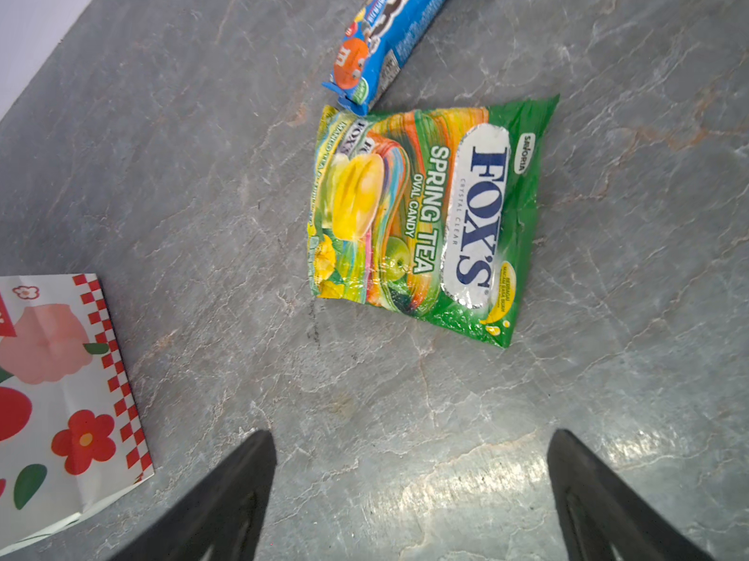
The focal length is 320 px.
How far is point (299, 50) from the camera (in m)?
0.260
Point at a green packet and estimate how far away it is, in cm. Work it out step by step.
Location: (422, 222)
Edge pixels: (314, 184), (535, 223)
Size in pixels = √((535 − 314)² + (223 − 184)²) = 224 px
Real size ≈ 13.6 cm
Depth = focal length × real size ÷ size in pixels = 320 × 13.6 ÷ 224 = 19.4 cm
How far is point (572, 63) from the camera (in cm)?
18.4
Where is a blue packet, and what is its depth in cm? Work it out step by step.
Location: (384, 32)
Edge pixels: (353, 22), (408, 58)
Size in pixels = √((408 − 353)² + (58 − 22)²) = 66 px
Real size ≈ 4.3 cm
Depth = focal length × real size ÷ size in pixels = 320 × 4.3 ÷ 66 = 20.8 cm
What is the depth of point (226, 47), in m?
0.294
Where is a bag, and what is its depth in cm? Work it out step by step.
Location: (50, 453)
Edge pixels: (44, 276), (52, 533)
Size in pixels = √((52 − 44)² + (533 − 276)²) = 257 px
Real size ≈ 21.0 cm
Depth = focal length × real size ÷ size in pixels = 320 × 21.0 ÷ 257 = 26.1 cm
